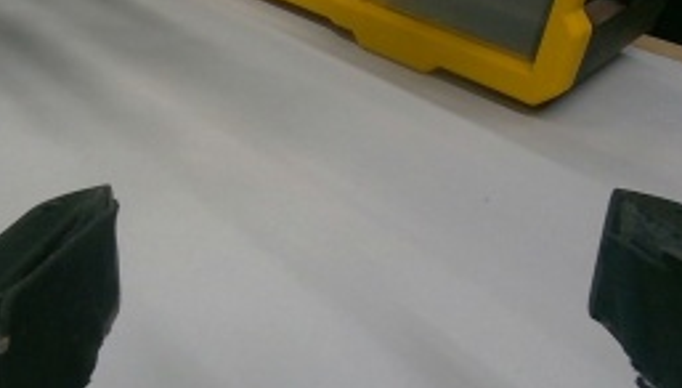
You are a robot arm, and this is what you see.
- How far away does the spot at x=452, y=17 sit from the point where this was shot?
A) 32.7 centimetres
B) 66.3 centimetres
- A)
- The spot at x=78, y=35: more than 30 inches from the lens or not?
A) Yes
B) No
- B)
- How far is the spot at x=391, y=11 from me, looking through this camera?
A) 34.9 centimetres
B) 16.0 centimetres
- A)
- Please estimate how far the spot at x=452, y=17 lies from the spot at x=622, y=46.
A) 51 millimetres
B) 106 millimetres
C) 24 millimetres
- B)
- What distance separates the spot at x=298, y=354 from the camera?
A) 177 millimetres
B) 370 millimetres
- A)
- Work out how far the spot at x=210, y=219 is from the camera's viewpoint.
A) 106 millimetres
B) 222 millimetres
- B)
